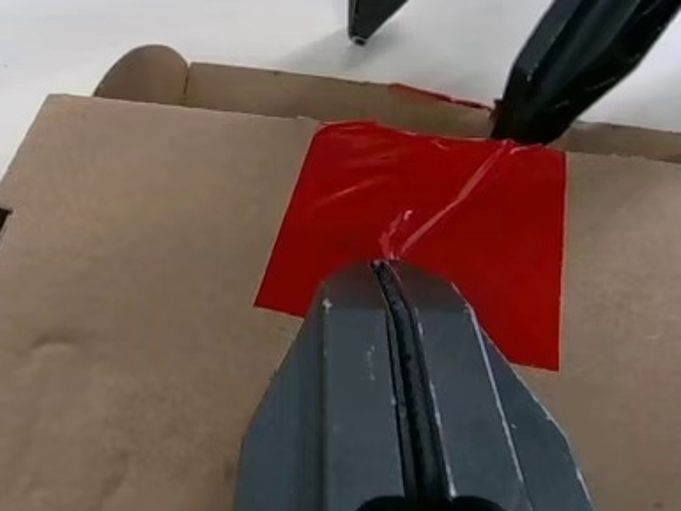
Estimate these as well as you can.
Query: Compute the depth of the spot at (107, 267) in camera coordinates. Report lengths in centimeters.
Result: It's about 11.9 cm away.
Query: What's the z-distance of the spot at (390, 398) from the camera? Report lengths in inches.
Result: It's about 2.7 in away.
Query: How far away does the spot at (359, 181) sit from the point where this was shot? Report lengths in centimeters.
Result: Roughly 13.0 cm.
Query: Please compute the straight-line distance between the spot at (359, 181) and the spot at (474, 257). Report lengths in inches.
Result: About 1.0 in, straight-line.
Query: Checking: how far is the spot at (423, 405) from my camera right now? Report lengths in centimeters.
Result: Looks like 6.7 cm.
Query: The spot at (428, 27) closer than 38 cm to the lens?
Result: Yep
